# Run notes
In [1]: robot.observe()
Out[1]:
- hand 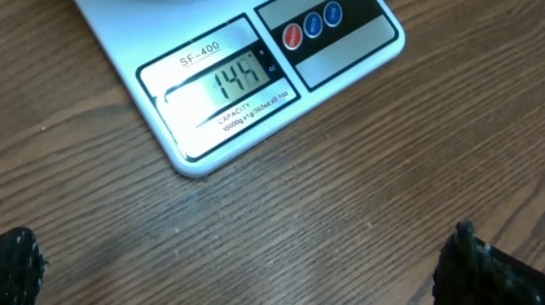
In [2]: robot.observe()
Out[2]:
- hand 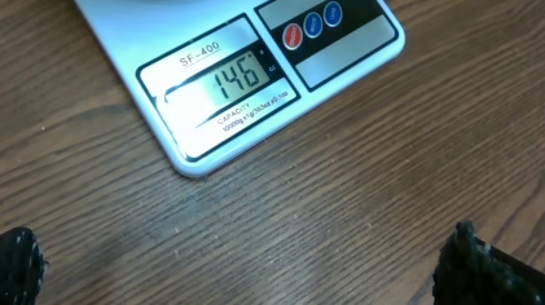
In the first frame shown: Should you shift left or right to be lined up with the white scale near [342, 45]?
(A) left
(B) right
B
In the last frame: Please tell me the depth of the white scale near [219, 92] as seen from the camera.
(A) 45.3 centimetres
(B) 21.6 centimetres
B
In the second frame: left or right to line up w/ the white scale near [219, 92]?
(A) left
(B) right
A
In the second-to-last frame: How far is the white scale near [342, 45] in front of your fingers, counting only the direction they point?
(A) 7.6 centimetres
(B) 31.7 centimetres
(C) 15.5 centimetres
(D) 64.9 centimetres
C
